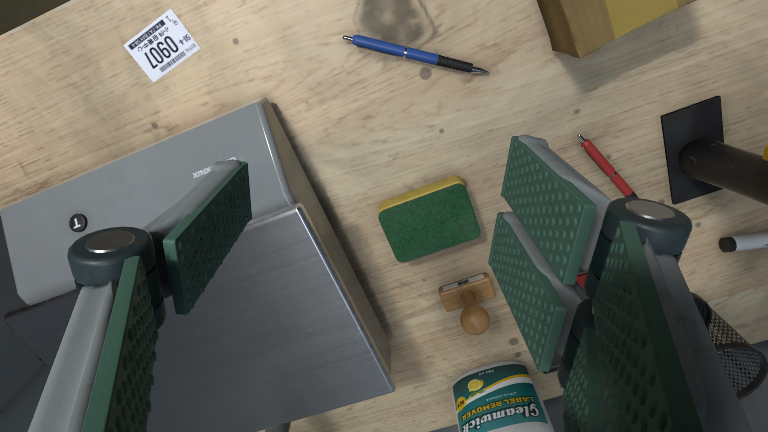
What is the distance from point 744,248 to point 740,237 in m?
0.01

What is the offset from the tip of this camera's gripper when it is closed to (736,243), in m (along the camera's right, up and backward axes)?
(0.392, -0.031, -0.316)

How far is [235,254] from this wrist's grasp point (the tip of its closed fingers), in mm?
257

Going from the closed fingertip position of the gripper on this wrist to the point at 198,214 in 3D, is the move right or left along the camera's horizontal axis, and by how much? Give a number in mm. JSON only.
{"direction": "left", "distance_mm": 54}

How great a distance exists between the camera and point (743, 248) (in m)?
0.49

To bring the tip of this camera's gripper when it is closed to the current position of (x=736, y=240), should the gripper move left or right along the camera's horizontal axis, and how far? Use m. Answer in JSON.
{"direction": "right", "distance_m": 0.393}

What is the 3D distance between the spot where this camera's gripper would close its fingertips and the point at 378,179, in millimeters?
304

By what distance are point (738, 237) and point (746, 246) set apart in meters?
0.01

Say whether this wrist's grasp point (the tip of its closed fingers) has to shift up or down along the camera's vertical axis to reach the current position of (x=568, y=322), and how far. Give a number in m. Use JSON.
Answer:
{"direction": "down", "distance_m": 0.035}

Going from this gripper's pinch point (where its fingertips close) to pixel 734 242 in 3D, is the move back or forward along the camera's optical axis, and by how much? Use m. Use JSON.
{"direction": "forward", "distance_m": 0.317}

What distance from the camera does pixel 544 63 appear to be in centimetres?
42.7

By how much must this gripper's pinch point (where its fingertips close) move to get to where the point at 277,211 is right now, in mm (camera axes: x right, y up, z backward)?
(-88, 3, -210)

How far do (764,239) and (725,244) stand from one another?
38mm

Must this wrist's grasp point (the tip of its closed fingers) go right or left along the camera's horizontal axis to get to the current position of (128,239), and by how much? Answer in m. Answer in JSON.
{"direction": "left", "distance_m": 0.065}

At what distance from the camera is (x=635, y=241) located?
0.10m

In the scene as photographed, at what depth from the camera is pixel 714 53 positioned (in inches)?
16.65

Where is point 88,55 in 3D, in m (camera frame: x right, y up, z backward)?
(-0.281, 0.152, -0.424)

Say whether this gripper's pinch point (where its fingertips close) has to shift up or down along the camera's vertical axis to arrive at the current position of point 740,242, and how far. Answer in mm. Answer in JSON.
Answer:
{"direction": "down", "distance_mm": 30}

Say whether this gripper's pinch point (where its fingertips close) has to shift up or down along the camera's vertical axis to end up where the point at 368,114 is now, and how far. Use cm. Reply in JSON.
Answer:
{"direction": "up", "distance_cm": 10.1}

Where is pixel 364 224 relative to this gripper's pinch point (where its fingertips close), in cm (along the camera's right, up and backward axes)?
(-1.8, -1.0, -32.4)
